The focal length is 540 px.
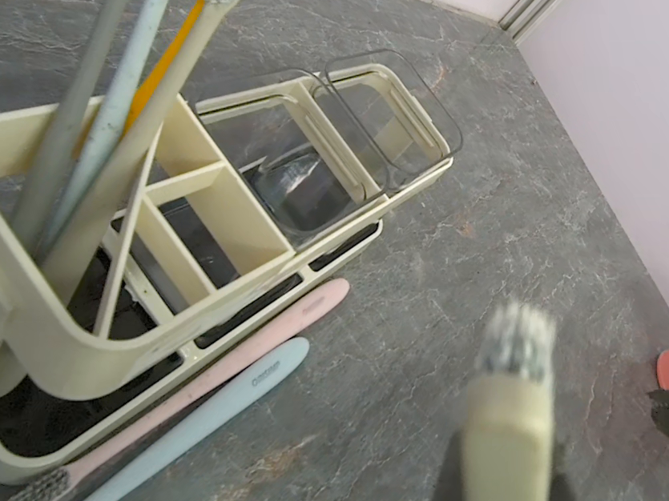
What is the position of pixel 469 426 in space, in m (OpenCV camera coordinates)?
(0.019, 0.022, 0.076)

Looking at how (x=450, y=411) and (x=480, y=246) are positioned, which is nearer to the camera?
(x=450, y=411)

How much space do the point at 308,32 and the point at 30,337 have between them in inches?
14.38

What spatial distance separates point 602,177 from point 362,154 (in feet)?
1.826

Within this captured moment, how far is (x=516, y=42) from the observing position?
77.9cm

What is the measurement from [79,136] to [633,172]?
26.50 inches

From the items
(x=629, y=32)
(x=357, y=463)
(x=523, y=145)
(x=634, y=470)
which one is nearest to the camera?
(x=357, y=463)

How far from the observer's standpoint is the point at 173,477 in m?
0.282

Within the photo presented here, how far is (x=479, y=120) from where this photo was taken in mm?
571

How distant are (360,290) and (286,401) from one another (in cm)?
8.7

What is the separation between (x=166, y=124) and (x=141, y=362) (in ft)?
0.273

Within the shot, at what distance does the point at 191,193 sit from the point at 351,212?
6.5 cm

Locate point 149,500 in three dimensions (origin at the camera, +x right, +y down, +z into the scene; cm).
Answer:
(-7.0, 9.4, 27.5)

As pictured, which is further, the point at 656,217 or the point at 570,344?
the point at 656,217

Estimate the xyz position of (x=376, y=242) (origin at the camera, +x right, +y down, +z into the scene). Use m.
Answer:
(0.034, -0.007, 0.406)

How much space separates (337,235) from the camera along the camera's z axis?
257 mm

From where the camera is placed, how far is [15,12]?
35.1 centimetres

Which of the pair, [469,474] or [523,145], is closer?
[469,474]

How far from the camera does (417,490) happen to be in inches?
13.10

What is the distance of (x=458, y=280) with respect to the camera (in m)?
0.433

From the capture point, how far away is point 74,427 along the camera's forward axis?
261 mm

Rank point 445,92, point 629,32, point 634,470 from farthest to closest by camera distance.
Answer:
point 629,32, point 445,92, point 634,470

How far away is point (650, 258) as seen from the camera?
65.4 cm
